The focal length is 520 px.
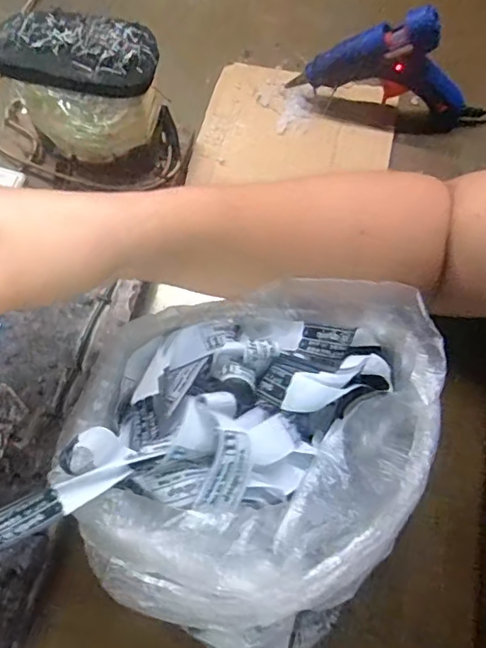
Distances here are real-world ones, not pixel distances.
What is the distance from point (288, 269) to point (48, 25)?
216mm

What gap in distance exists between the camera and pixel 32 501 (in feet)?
0.772

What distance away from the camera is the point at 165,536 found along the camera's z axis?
0.229 meters

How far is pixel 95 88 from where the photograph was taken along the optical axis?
31.2 cm

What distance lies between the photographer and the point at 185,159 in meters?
0.406

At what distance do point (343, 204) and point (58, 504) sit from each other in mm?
216

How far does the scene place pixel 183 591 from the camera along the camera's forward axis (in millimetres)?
223

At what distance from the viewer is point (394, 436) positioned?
0.898ft

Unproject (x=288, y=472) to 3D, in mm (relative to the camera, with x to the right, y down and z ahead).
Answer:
(22, 73, 260)

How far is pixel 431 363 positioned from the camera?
281mm

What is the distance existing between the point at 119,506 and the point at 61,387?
122 millimetres

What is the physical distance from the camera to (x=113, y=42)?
1.021 feet

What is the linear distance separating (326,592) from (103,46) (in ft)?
1.042

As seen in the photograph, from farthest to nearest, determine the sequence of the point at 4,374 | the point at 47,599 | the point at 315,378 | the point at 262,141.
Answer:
1. the point at 262,141
2. the point at 4,374
3. the point at 47,599
4. the point at 315,378

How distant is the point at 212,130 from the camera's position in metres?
0.446

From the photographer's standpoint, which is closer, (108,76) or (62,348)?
(108,76)

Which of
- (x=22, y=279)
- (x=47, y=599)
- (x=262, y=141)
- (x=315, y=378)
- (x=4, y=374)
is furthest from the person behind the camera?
(x=262, y=141)

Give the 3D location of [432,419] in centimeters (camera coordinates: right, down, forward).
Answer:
(9.5, 4.8, 26.8)

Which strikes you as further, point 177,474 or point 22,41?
point 22,41

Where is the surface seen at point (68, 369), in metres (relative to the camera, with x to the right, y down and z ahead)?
(-0.115, 0.030, 0.341)

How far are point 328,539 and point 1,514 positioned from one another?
14.6 centimetres

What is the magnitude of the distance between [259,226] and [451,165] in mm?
256

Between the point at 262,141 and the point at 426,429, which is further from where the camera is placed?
the point at 262,141
